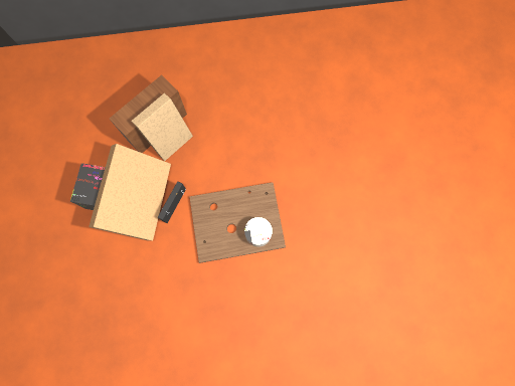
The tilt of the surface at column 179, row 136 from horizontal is 74°.
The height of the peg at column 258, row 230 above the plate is 1.2 inches.
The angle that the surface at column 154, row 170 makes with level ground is 40°.
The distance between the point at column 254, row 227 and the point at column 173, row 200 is 5.6 inches.
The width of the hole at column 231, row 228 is 0.7 inches.
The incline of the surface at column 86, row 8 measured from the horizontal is 90°.
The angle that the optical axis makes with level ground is 76°.
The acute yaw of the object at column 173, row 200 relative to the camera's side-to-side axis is 64°.
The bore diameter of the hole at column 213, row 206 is 0.5 inches.
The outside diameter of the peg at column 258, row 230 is 1.8 inches.
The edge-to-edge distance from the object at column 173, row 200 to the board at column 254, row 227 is 0.5 inches.
